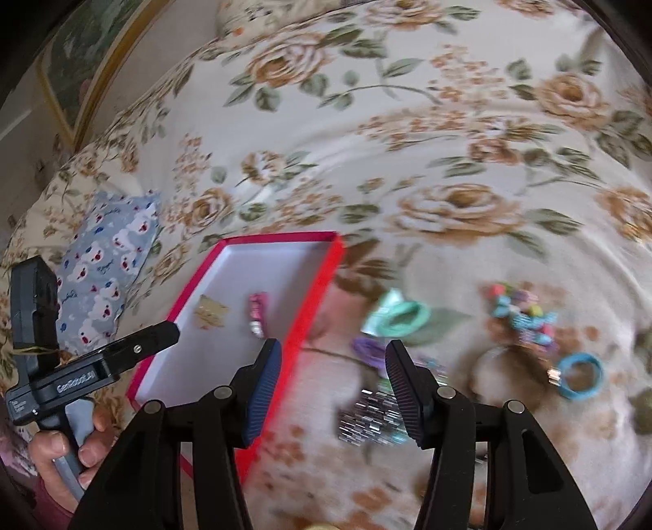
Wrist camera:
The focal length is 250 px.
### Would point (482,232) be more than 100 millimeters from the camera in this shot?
Yes

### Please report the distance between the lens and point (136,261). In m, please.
Around 0.574 meters

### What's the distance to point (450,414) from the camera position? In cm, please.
Around 6.4 centimeters

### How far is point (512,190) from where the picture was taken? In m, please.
Around 0.228 meters

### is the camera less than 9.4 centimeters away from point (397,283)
No

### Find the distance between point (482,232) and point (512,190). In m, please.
Around 0.093 meters

